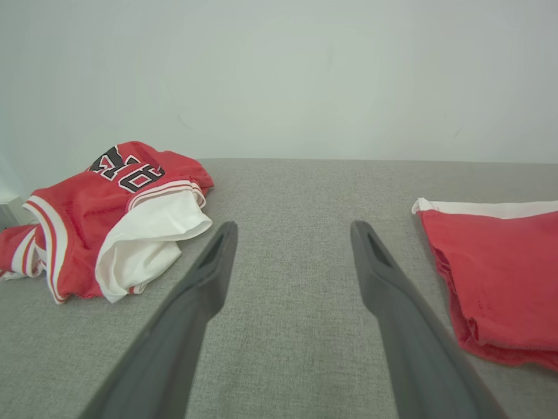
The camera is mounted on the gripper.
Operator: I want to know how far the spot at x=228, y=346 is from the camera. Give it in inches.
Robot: The camera is 7.4 inches from the spot at x=228, y=346.
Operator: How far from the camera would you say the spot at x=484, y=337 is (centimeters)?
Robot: It's 15.1 centimeters away.
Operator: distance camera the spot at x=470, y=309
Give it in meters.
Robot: I'd say 0.169 meters.
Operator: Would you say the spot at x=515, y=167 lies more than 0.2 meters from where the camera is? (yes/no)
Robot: yes
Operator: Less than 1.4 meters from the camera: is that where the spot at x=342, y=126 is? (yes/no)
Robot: yes
